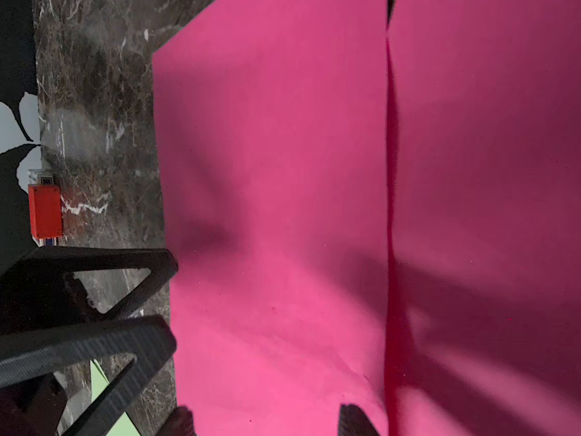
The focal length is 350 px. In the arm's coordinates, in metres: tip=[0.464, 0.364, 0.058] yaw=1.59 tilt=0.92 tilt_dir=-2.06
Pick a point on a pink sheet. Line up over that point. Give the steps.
Pink sheet: at (575, 117)
Where the gripper would land: (342, 375)
Error right in the image ≈ 0.057 m
Error up in the image ≈ 0.072 m
Image right, in the arm's axes = (cos(yaw), sin(yaw)) = (cos(1.59), sin(1.59)) = (-0.019, 1.000)
Image up, in the arm's axes = (-sin(yaw), cos(yaw)) = (-1.000, -0.019)
Move = error right × image right + error up × image up = 0.057 × (-0.019, 1.000) + 0.072 × (-1.000, -0.019) = (-0.073, 0.056) m
New position = tip + move = (0.464, 0.364) + (-0.073, 0.056) = (0.391, 0.420) m
Length of the move = √((-0.073)² + 0.056²) = 0.092 m
Lined up to begin with (within 0.02 m)? 0.092 ≥ 0.02, so no
